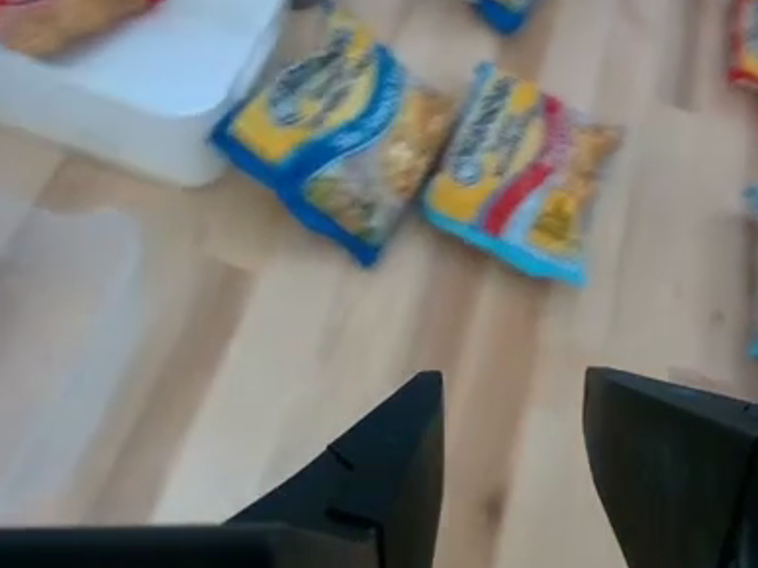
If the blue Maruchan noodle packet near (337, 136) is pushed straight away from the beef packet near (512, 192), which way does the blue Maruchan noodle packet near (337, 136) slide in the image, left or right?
left
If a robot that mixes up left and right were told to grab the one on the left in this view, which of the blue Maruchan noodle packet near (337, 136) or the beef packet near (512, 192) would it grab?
the beef packet
